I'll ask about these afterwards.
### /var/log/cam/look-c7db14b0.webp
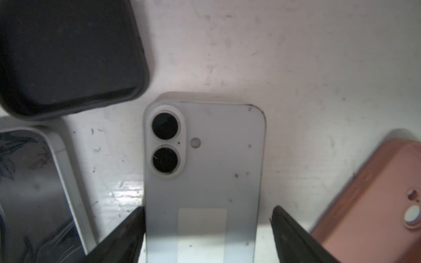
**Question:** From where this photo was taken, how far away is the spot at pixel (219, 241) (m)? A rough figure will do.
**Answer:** Roughly 0.09 metres from the viewpoint.

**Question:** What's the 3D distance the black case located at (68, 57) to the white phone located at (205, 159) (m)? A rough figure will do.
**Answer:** approx 0.09 metres

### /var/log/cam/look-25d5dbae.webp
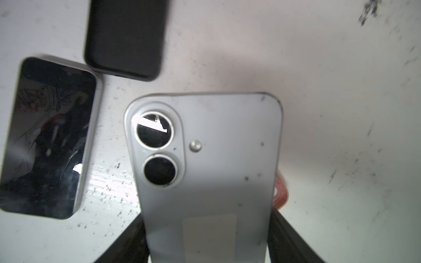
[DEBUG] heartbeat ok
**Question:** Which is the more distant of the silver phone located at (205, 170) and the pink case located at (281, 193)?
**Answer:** The pink case is the more distant one.

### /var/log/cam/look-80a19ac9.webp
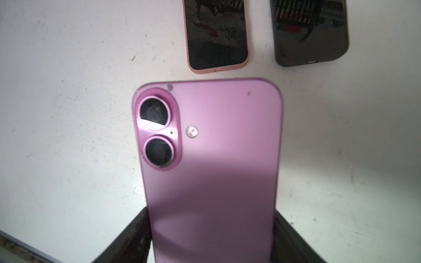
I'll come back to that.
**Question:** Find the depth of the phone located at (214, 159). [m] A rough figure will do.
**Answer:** 0.07 metres from the camera.

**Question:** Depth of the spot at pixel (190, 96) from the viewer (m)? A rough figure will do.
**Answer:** Roughly 0.07 metres from the viewpoint.

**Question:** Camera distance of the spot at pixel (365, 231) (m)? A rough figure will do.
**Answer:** About 0.16 metres.

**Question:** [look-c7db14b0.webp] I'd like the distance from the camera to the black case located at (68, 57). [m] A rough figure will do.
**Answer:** The depth is 0.08 metres.

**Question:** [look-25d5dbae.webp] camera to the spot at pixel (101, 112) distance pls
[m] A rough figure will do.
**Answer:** Around 0.16 metres.

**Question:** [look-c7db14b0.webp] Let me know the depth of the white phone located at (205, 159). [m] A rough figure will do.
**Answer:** Close to 0.08 metres.

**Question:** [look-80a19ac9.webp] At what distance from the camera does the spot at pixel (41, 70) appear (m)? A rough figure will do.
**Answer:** I'd say 0.21 metres.

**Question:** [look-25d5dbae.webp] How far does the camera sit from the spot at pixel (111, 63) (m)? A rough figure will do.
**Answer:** 0.16 metres.

